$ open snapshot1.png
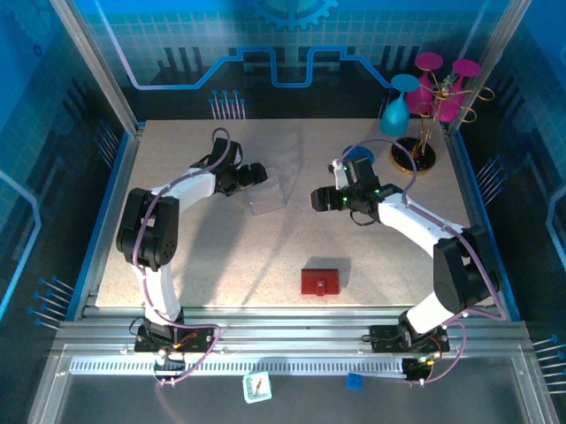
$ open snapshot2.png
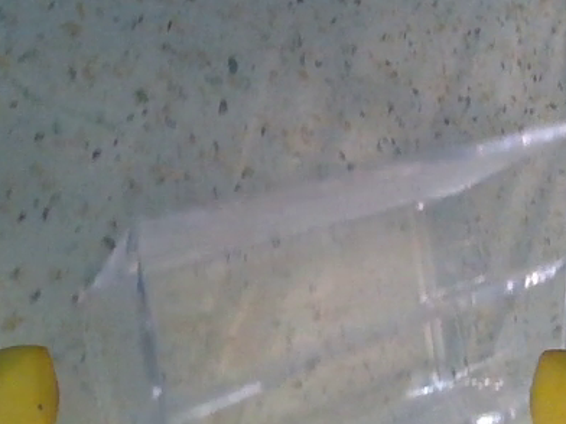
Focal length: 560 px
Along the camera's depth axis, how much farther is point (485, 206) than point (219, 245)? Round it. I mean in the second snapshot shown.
About 2 inches.
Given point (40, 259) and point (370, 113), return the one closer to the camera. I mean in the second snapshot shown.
Point (40, 259).
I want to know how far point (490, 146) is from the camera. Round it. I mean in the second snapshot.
About 8 inches.
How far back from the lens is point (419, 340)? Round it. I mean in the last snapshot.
About 7 inches.
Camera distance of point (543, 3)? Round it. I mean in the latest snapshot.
About 8 inches.
